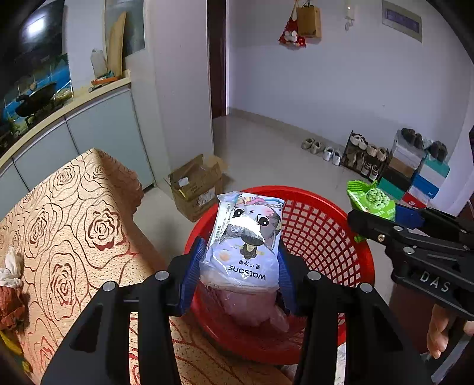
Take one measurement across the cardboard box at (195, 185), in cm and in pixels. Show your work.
Real size ≈ 34.7 cm
Edges: (175, 203), (222, 163)
Size in pixels = sqrt((222 - 175)^2 + (203 - 163)^2) = 62 px
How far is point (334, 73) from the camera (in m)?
1.157
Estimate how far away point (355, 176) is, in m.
1.330
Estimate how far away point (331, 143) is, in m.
1.583
